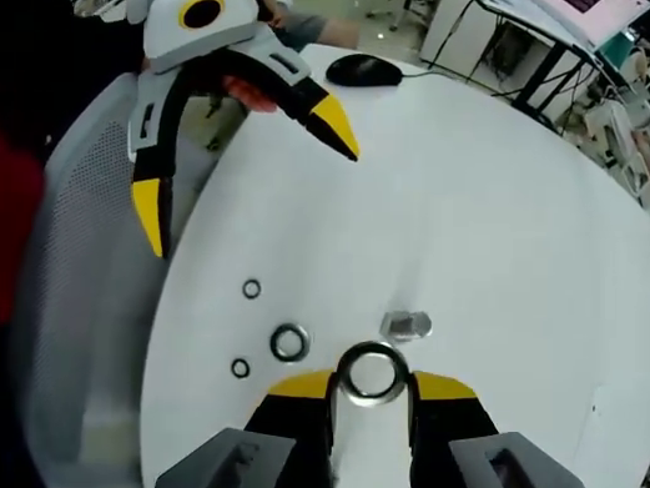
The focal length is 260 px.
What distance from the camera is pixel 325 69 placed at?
0.348m

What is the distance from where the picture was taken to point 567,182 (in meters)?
0.294

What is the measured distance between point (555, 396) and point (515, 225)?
0.767 feet

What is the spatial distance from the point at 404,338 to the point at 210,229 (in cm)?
21.8

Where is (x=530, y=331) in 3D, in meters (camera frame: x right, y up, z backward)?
(0.232, -0.099, -0.223)

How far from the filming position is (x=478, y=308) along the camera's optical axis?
0.765 feet

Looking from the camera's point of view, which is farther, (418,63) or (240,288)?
(418,63)

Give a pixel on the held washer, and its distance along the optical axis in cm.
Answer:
(346,375), 12.3 cm

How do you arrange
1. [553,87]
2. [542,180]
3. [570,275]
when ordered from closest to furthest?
[570,275]
[542,180]
[553,87]

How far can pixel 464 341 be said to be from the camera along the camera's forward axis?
22.3 cm

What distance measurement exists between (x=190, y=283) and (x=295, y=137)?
20.1 centimetres

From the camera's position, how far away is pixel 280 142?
297 mm

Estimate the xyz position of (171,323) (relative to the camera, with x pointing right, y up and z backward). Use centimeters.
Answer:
(-16.0, -7.8, -23.0)

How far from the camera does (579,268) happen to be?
0.246 m

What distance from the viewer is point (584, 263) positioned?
0.248 meters

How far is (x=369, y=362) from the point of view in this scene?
21.9cm
